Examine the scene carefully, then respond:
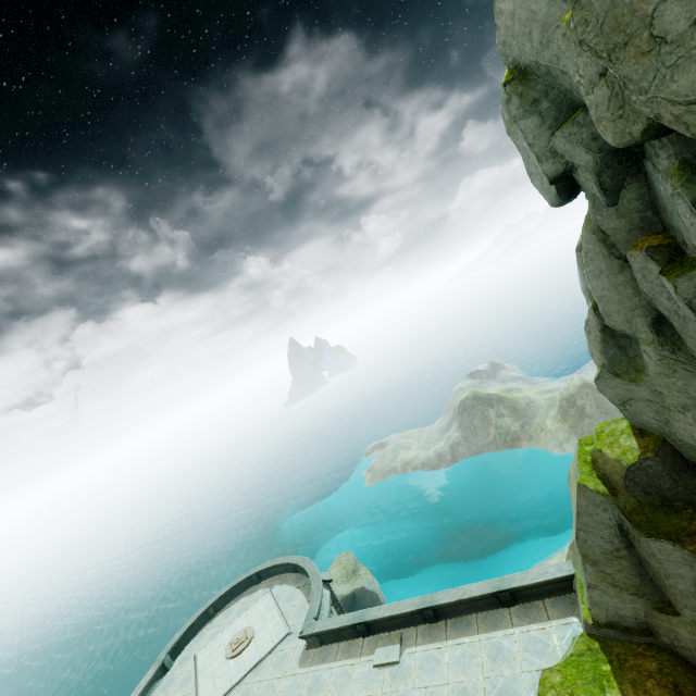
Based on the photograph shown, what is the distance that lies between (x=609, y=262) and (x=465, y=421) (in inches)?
1835

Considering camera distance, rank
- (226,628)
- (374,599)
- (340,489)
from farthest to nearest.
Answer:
1. (340,489)
2. (374,599)
3. (226,628)

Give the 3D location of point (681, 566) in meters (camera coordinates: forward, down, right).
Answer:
(9.93, 6.22, 9.51)

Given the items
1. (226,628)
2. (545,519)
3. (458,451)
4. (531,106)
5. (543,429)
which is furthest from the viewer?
(458,451)

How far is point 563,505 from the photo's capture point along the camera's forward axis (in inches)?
1446

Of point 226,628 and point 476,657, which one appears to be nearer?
point 476,657

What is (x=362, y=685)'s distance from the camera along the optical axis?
607 inches

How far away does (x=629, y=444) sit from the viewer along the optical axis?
37.5 ft

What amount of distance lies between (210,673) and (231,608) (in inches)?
208

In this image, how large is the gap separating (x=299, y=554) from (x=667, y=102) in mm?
63713

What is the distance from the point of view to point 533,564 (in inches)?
1141

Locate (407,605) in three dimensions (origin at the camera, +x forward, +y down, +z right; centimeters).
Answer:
(1709, 1263, 291)

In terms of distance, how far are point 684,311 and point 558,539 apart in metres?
31.9

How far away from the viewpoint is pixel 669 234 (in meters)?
7.12

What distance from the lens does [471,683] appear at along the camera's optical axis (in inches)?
526

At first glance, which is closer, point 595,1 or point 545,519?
point 595,1

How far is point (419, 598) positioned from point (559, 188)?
1843 centimetres

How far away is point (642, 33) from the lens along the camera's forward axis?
410 cm

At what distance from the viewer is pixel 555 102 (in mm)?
7941

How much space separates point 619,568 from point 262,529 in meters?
75.5

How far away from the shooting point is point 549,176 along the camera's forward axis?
853 centimetres

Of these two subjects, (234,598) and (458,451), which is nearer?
(234,598)

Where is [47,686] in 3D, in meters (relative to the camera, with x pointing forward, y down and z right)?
(66.38, 64.61, -57.35)
